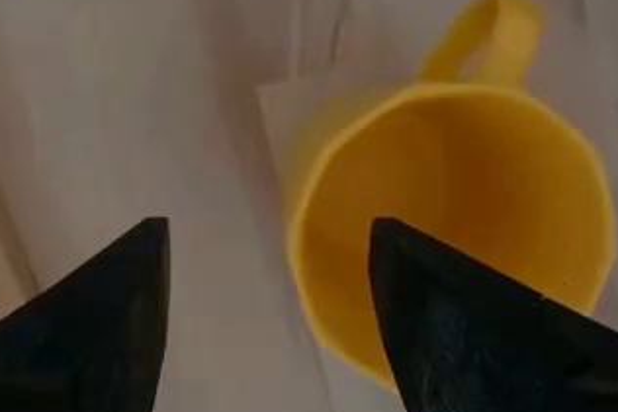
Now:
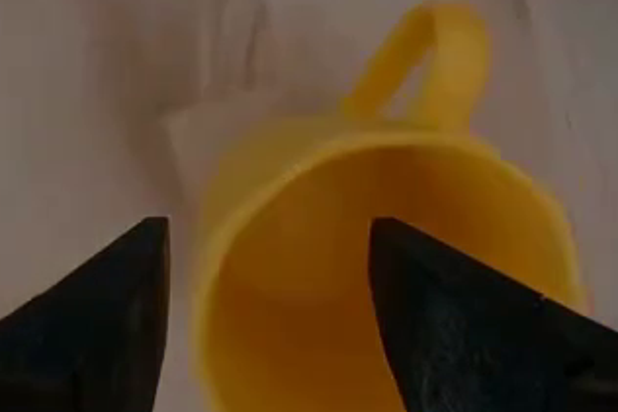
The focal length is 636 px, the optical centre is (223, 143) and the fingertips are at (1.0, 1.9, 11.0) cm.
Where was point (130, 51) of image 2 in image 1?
[231, 30]
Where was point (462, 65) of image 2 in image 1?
[519, 33]
